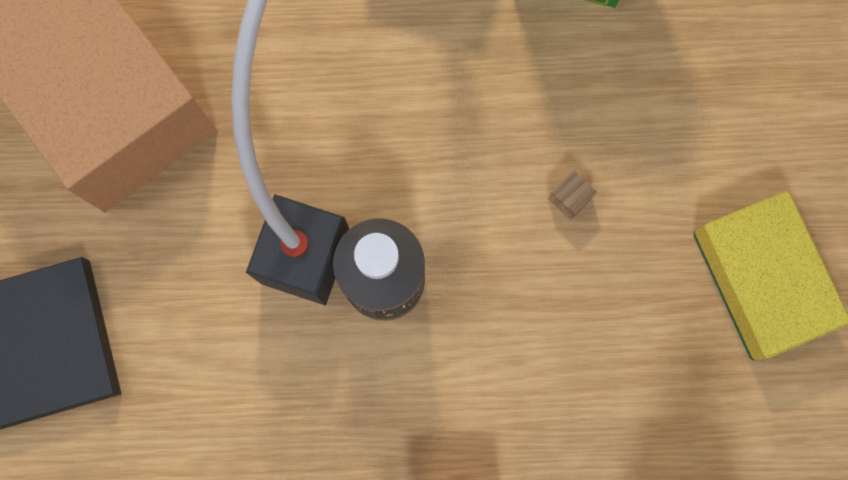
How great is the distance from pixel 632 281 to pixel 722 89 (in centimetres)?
18.3

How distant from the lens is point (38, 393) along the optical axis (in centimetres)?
78.6

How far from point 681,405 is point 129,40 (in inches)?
20.33

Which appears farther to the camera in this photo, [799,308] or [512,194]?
[512,194]

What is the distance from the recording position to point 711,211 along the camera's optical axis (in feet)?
2.728

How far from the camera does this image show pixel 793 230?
78.9 centimetres

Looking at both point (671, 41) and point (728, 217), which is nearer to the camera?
point (728, 217)

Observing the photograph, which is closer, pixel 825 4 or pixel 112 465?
pixel 112 465

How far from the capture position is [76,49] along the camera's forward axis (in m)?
0.760

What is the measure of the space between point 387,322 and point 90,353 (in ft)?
0.772

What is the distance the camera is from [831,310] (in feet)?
2.554

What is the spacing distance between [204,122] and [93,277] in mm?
157

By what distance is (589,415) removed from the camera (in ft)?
2.637

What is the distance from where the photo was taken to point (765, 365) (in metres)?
0.810

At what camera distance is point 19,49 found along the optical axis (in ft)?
2.494

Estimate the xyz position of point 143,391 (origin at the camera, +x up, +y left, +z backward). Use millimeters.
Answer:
(-122, 225, -808)

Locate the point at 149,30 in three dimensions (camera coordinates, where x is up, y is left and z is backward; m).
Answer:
(0.179, 0.234, -0.859)

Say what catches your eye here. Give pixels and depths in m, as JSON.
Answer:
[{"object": "cube", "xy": [572, 195], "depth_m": 0.807}]
